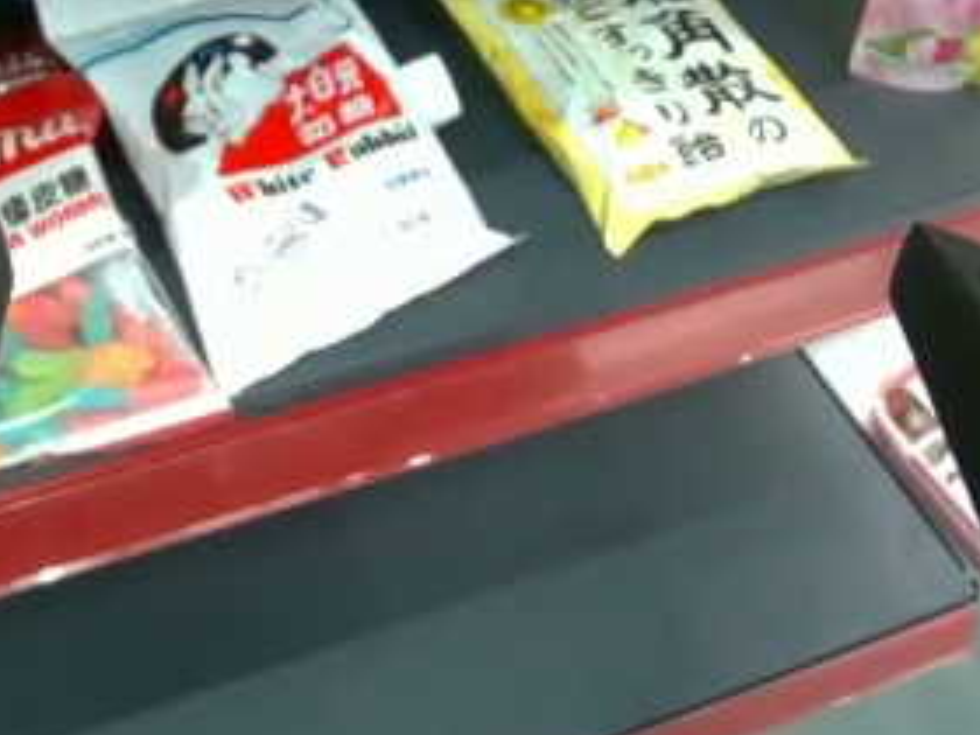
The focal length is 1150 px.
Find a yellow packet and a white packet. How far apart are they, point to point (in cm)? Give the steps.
Yellow packet: pixel (673, 120), depth ≈ 51.2 cm
White packet: pixel (208, 22), depth ≈ 51.4 cm
Difference in the image plane ≈ 21.3 cm
Depth difference = 51.4 − 51.2 = 0.2 cm
Total distance = √(difference in the image plane² + depth difference²) = √(21.3² + 0.2²) = 21.3 cm
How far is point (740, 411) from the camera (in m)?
0.911
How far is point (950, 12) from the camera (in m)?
0.538
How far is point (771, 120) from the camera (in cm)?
52.2
